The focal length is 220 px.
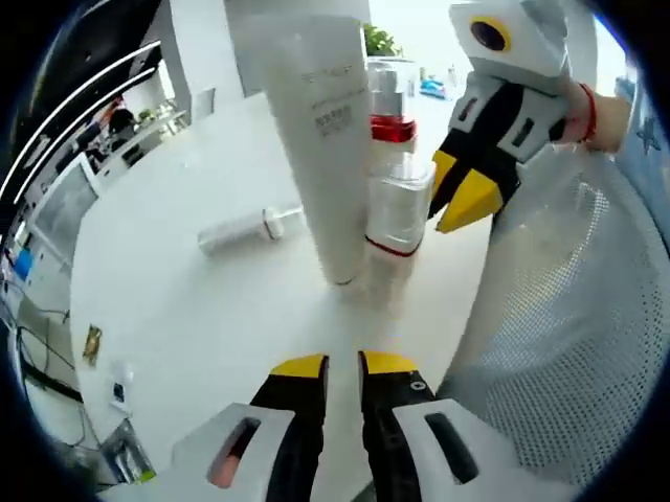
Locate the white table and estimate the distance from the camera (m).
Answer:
(178, 303), 0.187 m

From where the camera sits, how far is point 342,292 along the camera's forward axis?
0.176 metres

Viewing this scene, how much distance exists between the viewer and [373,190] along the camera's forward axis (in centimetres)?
9.3

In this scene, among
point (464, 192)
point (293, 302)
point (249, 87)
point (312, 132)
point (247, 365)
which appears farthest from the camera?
point (249, 87)

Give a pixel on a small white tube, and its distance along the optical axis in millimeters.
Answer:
(246, 228), 204 millimeters

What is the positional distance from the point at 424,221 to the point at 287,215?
6.15 inches

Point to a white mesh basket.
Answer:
[565,345]

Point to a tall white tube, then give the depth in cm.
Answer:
(319,135), 7.3 cm

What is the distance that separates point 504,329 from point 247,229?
0.845 feet

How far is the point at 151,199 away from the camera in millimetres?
342

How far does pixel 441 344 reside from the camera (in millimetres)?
150

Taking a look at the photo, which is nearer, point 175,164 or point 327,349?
point 327,349

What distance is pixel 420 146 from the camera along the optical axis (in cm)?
35.1

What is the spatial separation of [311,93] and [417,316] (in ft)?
0.549

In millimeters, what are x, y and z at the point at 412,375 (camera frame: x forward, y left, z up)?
(76, -30, -50)

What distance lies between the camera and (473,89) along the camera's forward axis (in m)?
0.111

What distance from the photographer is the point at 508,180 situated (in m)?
0.094

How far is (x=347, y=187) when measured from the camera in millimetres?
98

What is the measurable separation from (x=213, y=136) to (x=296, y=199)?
497 mm

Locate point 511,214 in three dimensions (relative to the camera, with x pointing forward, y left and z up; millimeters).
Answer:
(212, -212, 44)

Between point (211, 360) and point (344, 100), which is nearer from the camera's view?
point (344, 100)

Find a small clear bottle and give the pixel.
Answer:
(398, 214)
